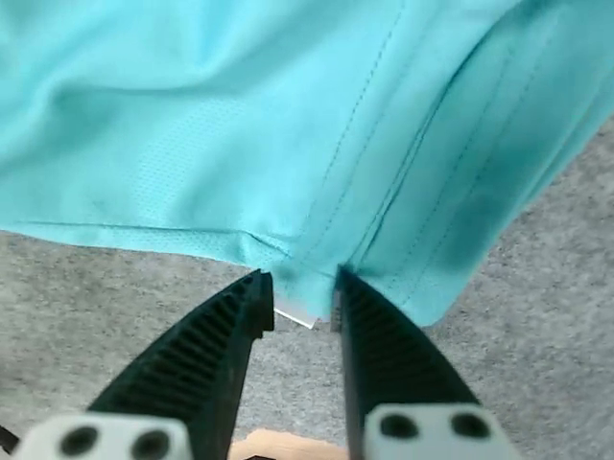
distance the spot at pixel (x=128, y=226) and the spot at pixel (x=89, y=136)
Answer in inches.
1.2

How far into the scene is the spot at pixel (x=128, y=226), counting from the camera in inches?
5.6

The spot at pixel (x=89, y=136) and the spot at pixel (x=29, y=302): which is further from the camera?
spot at pixel (x=29, y=302)

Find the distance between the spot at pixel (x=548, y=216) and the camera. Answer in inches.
6.0

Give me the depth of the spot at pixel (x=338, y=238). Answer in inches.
5.6

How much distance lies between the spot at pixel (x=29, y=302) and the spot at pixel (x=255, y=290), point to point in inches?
4.7

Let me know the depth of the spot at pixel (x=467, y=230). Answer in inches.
5.3

